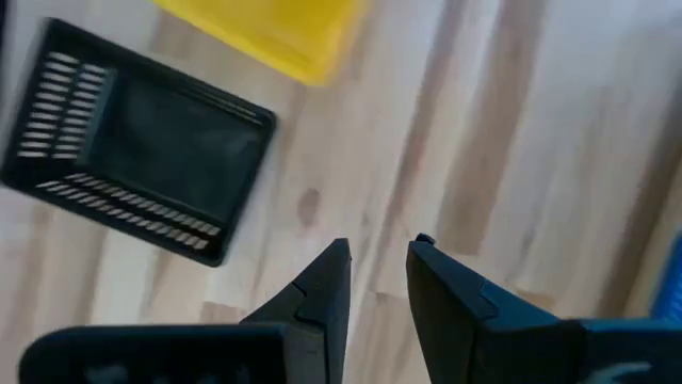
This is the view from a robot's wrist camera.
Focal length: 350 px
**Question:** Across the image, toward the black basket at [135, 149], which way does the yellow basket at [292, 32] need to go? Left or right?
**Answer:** left

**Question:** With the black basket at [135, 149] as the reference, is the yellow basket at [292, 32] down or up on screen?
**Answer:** up

